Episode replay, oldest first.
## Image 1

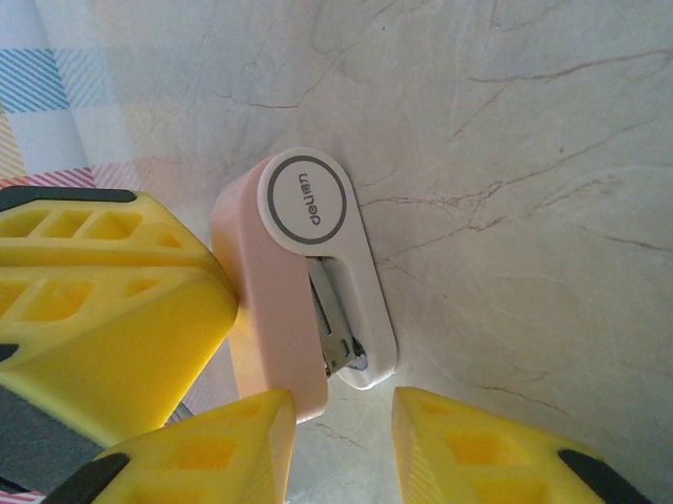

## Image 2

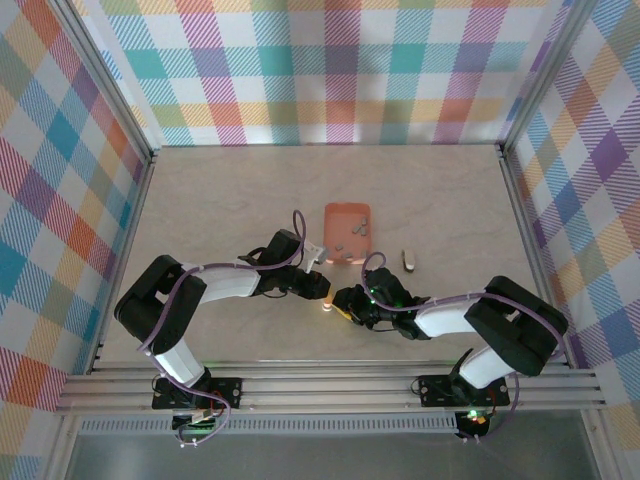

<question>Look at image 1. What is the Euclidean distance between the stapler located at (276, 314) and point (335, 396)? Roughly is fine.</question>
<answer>3 inches</answer>
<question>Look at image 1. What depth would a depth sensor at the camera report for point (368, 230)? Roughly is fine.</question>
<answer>4 inches</answer>
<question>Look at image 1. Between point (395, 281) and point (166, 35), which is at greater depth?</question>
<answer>point (166, 35)</answer>
